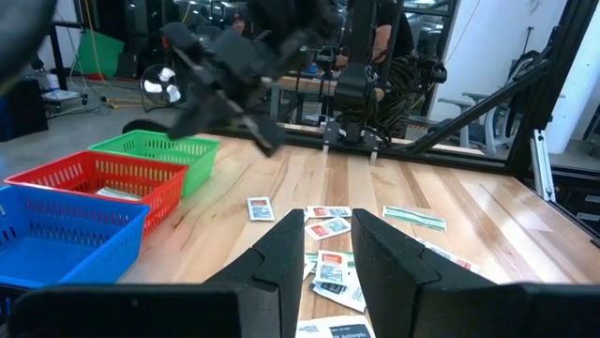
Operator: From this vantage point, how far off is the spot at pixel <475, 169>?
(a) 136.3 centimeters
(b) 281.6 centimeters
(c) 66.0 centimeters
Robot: (c) 66.0 centimeters
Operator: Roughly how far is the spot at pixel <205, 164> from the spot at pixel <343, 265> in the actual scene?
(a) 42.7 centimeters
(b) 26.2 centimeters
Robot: (b) 26.2 centimeters
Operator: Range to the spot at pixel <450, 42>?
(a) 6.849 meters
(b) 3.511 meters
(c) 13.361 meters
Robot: (b) 3.511 meters
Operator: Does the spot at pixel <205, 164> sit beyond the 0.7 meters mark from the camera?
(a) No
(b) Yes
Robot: (a) No
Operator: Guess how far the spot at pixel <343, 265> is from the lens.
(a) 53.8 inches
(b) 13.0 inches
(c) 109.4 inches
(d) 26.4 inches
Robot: (b) 13.0 inches
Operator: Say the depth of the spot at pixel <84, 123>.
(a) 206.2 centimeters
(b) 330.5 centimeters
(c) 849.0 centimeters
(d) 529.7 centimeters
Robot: (b) 330.5 centimeters
